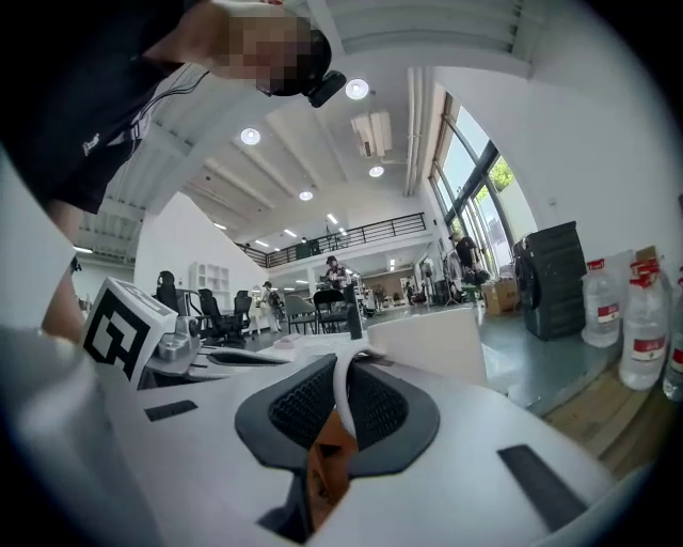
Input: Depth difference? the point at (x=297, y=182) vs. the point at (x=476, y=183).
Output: 3.41 m more distance.
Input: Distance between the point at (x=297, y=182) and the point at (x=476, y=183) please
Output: They're about 6.04 m apart.
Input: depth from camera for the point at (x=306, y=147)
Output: About 4.35 m.
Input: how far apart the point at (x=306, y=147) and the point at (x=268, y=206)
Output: It's about 3.46 m.
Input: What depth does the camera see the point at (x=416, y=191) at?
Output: Approximately 5.80 m.
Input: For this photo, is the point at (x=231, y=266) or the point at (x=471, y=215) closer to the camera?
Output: Going with the point at (x=471, y=215).
